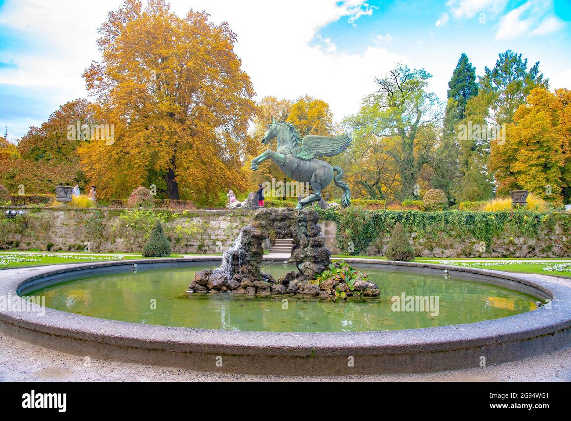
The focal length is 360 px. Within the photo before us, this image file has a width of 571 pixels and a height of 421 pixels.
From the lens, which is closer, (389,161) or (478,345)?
(478,345)

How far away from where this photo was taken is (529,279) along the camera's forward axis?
327 inches

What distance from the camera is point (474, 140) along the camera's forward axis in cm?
4012

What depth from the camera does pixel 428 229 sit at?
61.7 ft

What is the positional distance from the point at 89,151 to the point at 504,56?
4583 cm

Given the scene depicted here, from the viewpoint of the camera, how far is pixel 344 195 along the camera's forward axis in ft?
47.0

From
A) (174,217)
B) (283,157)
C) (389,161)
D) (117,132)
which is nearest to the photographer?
(283,157)

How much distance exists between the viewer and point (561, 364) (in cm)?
386

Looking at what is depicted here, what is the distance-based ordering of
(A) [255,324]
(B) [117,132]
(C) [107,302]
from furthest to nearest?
(B) [117,132], (C) [107,302], (A) [255,324]

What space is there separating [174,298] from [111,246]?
12.8 meters

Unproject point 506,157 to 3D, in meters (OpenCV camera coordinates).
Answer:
(20.98, -5.01, 34.41)

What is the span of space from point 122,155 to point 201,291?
2025 cm

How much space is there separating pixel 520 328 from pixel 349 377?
214 cm

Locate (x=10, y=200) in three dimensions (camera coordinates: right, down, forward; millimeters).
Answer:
(-14741, -542, 19422)

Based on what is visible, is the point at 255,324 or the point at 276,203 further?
the point at 276,203

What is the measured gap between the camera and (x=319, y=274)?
8.59 meters

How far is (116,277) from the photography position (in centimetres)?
1019

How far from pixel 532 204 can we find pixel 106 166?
26507mm

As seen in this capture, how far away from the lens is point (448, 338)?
12.1 ft

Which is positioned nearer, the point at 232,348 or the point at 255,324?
the point at 232,348

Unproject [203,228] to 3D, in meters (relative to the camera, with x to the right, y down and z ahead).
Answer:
(-4.35, 0.98, 19.22)

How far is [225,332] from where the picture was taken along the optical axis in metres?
3.89

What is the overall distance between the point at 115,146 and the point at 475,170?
113 ft
